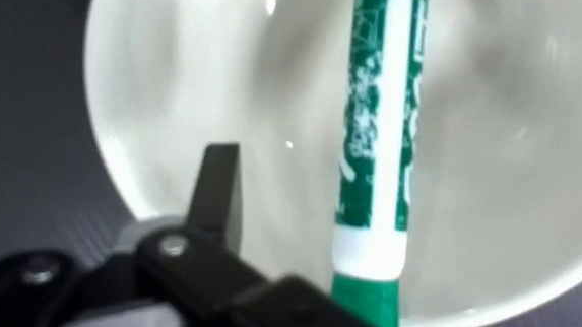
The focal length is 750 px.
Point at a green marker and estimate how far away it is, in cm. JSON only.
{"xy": [386, 74], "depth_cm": 16.3}
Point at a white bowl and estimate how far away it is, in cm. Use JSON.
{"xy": [577, 23], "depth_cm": 18.2}
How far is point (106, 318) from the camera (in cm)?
11.0
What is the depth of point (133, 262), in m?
0.113
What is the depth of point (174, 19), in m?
0.165
